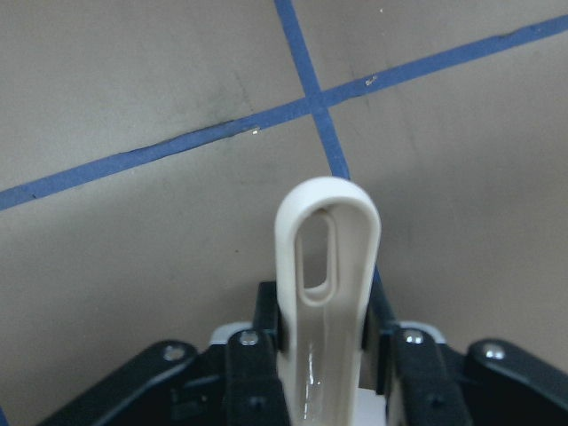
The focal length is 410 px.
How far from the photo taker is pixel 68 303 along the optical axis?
0.238 metres

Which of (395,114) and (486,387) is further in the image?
(395,114)

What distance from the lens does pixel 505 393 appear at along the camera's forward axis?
9.7 centimetres

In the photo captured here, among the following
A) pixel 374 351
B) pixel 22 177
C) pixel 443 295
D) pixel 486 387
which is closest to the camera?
pixel 486 387

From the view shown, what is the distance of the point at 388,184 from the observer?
253 mm

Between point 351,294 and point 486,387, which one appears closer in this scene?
point 486,387

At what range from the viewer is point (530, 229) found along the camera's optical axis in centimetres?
26.4

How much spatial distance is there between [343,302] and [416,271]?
126mm

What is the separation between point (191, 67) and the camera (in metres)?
0.240

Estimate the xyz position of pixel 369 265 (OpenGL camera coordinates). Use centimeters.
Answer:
(2.7, -1.8, -13.5)

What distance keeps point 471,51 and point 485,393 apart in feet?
0.722

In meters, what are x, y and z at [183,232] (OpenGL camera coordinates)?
(-0.062, -0.012, -0.243)

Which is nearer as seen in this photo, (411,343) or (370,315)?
(411,343)

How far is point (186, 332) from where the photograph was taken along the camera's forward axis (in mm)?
245

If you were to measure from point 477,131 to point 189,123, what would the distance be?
0.177 m

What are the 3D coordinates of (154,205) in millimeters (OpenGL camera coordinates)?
(-78, 4, -241)

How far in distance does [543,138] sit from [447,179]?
69 millimetres

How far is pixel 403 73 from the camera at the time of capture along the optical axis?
25.0cm

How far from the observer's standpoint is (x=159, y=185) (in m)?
0.241

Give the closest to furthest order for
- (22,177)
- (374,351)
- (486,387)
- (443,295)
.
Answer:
(486,387)
(374,351)
(22,177)
(443,295)

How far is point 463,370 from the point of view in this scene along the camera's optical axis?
0.347 feet

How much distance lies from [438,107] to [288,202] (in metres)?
0.167
